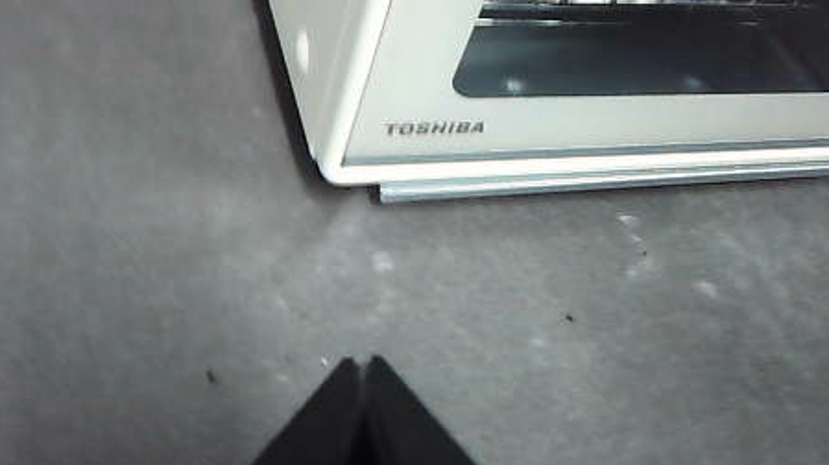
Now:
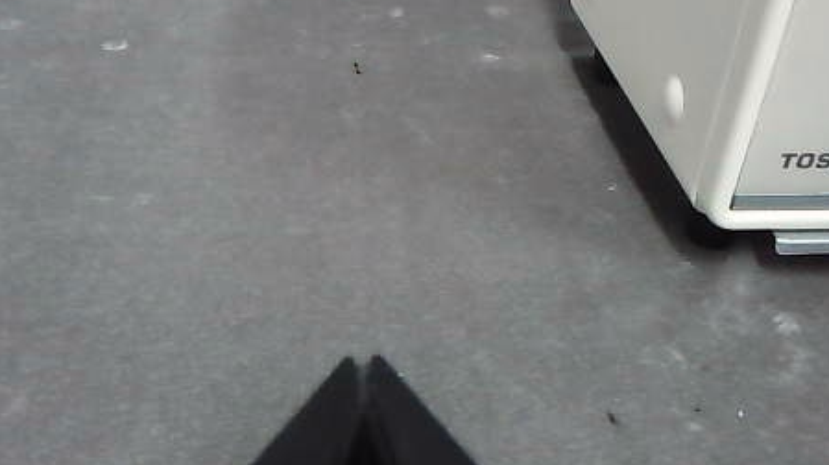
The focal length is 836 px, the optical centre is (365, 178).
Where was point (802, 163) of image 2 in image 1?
[403, 130]
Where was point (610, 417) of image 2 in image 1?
[209, 377]
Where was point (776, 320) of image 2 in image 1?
[374, 259]
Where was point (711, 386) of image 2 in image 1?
[306, 335]
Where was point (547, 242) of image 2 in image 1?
[180, 181]
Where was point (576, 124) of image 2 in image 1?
[232, 31]
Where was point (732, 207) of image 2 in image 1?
[342, 165]
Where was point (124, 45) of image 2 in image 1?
out of view
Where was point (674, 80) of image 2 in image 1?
[304, 37]
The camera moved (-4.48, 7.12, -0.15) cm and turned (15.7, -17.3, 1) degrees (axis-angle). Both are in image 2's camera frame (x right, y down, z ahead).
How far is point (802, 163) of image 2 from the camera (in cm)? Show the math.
In image 1: (403, 130)
Lens distortion: small
Corrected for the turn = (403, 130) rotated by (-15.7, 17.3, -1) degrees = (675, 365)
Disparity in y = 365 - 163 = 202 px
Pixels from centre = 365 - 178 = 187 px
Depth = (focal length * move down - pixels from centre * move ahead) / disparity = (836 * 7.12 - 187 * (-0.15)) / 202 = (5952.32 - (-28.05)) / 202 = 5980.37 / 202 = 29.6 cm
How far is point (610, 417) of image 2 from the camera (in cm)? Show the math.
In image 1: (209, 377)
Lens distortion: small
Corrected for the turn = (209, 377) rotated by (-15.7, 17.3, -1) degrees = (468, 642)
Disparity in y = 642 - 417 = 225 px
Pixels from centre = 642 - 178 = 464 px
Depth = (focal length * move down - pixels from centre * move ahead) / disparity = (836 * 7.12 - 464 * (-0.15)) / 225 = (5952.32 - (-69.6)) / 225 = 6021.92 / 225 = 26.8 cm
